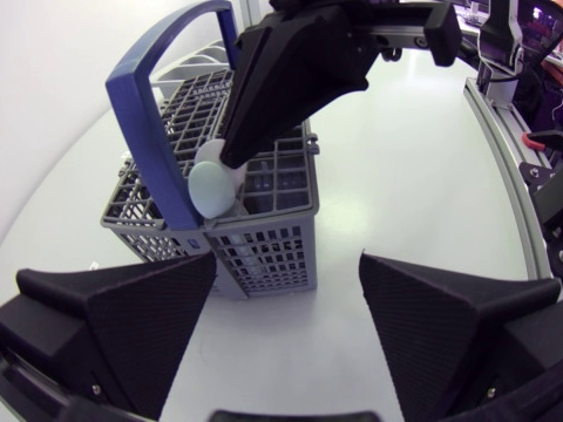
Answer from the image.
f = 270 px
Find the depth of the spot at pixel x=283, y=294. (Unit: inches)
9.2 inches
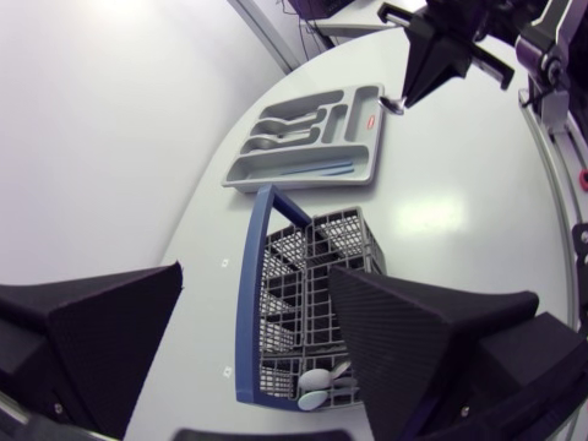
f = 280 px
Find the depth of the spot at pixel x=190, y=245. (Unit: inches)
26.5 inches
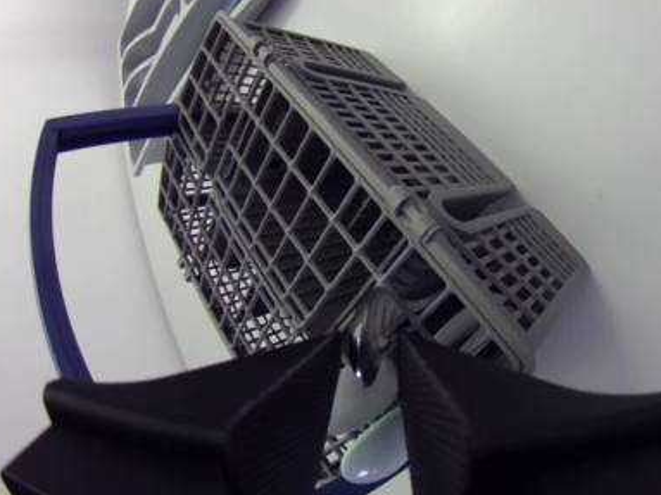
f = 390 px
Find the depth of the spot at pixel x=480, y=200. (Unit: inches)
6.4 inches
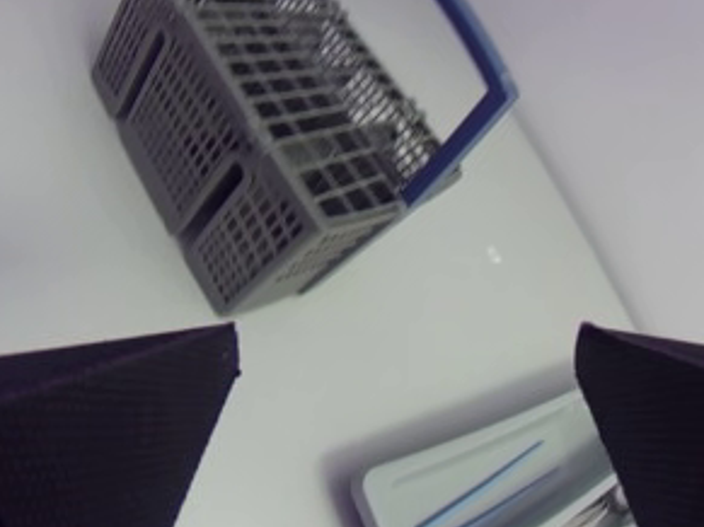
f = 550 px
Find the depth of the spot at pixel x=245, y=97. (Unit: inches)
10.5 inches
